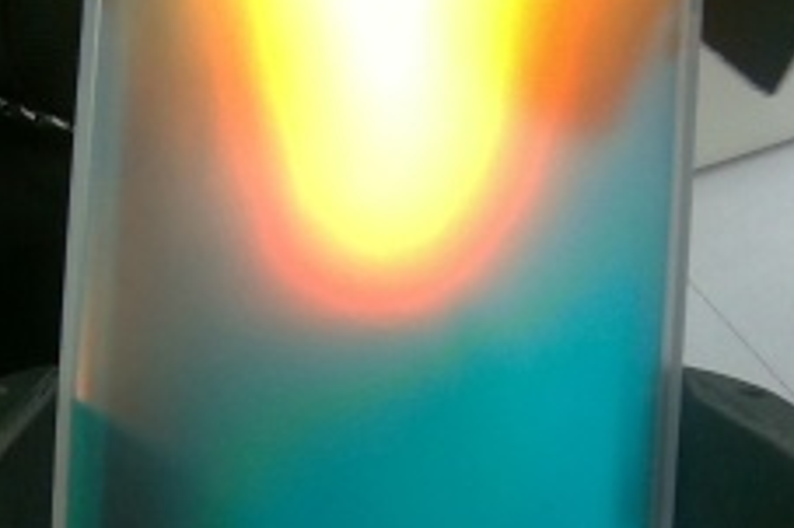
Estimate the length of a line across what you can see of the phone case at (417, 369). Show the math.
Real span: about 6.6 cm
Edges: (65, 352), (676, 383)
Span in pixels = sqrt((676 - 65)^2 + (383 - 352)^2) = 612 px
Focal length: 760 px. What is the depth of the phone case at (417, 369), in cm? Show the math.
Distance = focal length * real span / span in pixels = 760 * 6.6 / 612 = 8.2 cm
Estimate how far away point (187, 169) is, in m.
0.082
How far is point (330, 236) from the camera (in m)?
0.081
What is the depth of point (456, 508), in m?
0.079
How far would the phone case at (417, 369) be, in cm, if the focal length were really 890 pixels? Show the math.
Distance = focal length * real span / span in pixels = 890 * 6.6 / 612 = 9.6 cm
